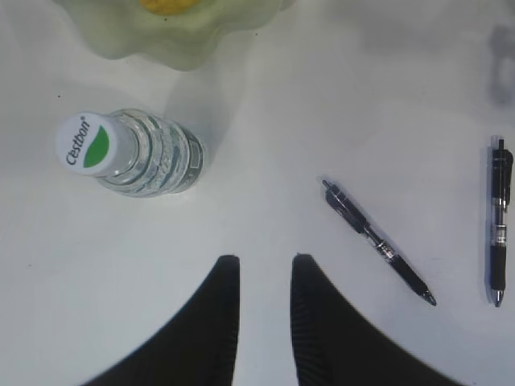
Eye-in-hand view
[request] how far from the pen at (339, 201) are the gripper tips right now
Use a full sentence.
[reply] The gap from the gripper tips to the pen at (339, 201) is around 24.6 centimeters.
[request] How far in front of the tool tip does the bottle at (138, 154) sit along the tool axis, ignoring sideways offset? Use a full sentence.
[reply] For the fingertips to be even with the bottle at (138, 154), the arm must advance 10.5 centimeters.
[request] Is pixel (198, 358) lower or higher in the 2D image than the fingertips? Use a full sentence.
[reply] In the 2D image, pixel (198, 358) appears lower than the fingertips.
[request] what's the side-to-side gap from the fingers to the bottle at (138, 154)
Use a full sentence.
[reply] To be in line with the bottle at (138, 154), the fingertips should slide 6.8 centimeters left.
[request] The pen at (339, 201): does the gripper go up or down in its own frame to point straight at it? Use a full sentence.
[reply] In the gripper's frame, the vertical direction toward the pen at (339, 201) is down.
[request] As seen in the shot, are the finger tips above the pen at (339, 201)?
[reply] No.
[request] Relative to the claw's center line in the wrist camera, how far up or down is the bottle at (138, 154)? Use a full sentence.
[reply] In end-effector coordinates, the vertical delta from the gripper's pointing axis to the bottle at (138, 154) is 0.8 centimeters up.
